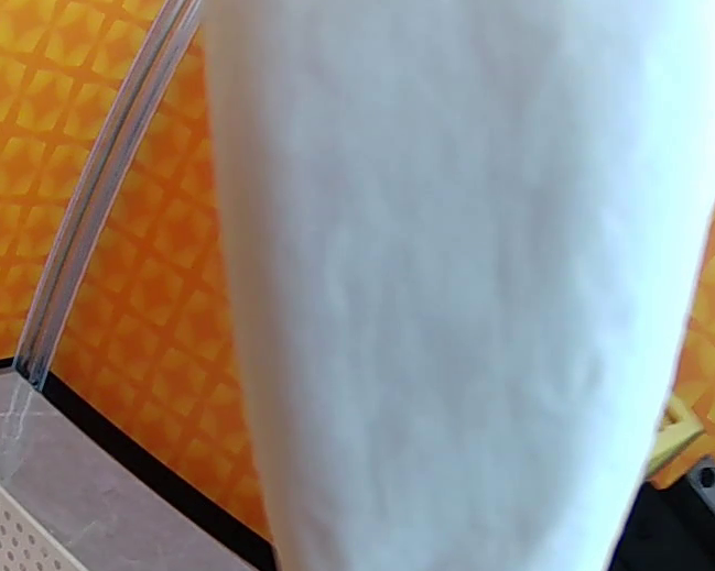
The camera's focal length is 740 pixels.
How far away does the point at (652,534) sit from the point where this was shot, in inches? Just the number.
7.2
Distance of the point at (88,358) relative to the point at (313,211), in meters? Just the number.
0.896
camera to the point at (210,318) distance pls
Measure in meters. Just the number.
0.808
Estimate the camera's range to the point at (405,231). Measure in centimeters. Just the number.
4.6
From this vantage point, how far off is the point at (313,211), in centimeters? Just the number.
4.6
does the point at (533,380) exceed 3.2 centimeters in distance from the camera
Yes.
